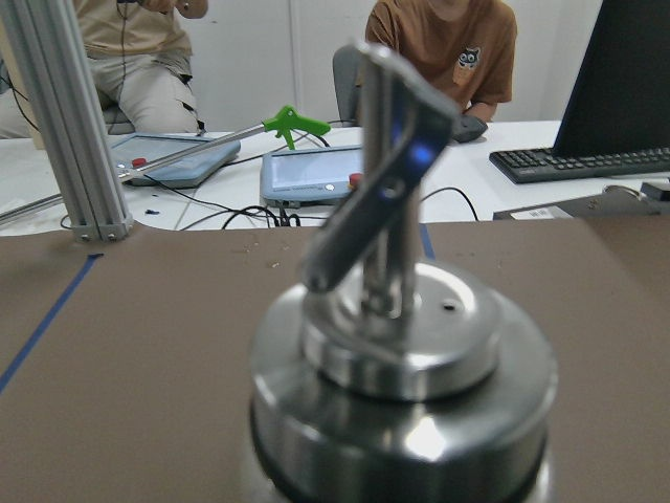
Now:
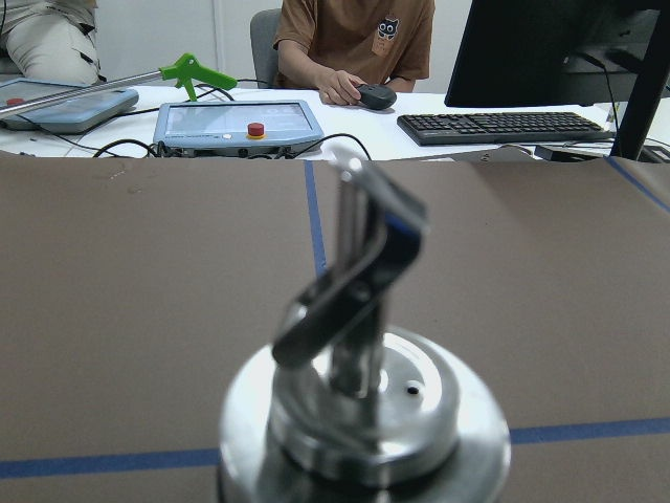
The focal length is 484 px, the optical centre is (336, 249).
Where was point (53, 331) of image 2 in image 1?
[235, 415]
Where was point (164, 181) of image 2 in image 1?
[295, 252]
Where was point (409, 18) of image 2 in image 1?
[492, 45]
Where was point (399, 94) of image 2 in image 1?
[489, 125]
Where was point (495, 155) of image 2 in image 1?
[603, 202]
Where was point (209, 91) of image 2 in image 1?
[304, 135]
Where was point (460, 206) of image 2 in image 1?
[581, 272]
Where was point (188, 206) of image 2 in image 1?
hidden
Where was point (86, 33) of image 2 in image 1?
[185, 82]
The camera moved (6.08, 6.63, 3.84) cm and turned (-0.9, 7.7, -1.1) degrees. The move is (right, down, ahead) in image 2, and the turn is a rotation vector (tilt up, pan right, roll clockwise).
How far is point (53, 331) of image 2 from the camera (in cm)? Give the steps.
In image 1: (235, 415)
Lens distortion: small
With the camera's turn undone = (235, 415) rotated by (0.9, -7.7, 1.1) degrees = (162, 410)
Shift in x = 162 - 53 = 109 px
Pixels from centre = 162 - 336 = -174 px
Depth = (focal length × move right - pixels from centre × move ahead) / shift = (484 × 6.08 - (-174) × 3.84) / 109 = (2942.72 - (-668.16)) / 109 = 3610.88 / 109 = 33.1 cm
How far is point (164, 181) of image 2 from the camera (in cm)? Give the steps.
In image 1: (295, 252)
Lens distortion: small
With the camera's turn undone = (295, 252) rotated by (0.9, -7.7, 1.1) degrees = (228, 243)
Shift in x = 228 - 164 = 64 px
Pixels from centre = 228 - 336 = -108 px
Depth = (focal length × move right - pixels from centre × move ahead) / shift = (484 × 6.08 - (-108) × 3.84) / 64 = (2942.72 - (-414.72)) / 64 = 3357.44 / 64 = 52.5 cm
